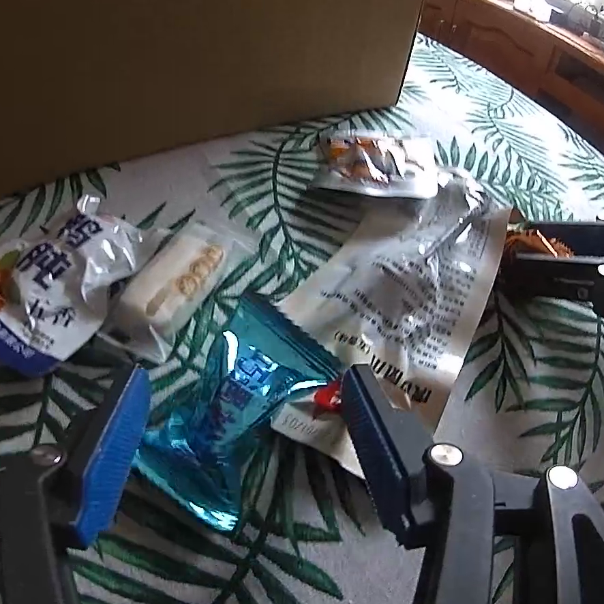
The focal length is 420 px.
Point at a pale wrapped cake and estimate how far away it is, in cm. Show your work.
Position in the image: (177, 283)
Endpoints: (148, 263), (200, 305)
Size in the image = sqrt((200 - 148)**2 + (305 - 263)**2) = 67 px
True size ~ 2.4 cm
Depth = focal length * true size / size in the image = 420 * 2.4 / 67 = 15.0 cm
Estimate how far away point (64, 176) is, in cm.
20.1
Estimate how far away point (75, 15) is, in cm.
14.2
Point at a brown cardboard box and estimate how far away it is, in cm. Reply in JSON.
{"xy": [143, 58], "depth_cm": 17.3}
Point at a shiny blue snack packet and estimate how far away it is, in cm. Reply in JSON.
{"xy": [232, 413], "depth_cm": 10.8}
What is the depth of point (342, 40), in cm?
21.2
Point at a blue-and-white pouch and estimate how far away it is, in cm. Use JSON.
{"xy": [34, 290], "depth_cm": 13.6}
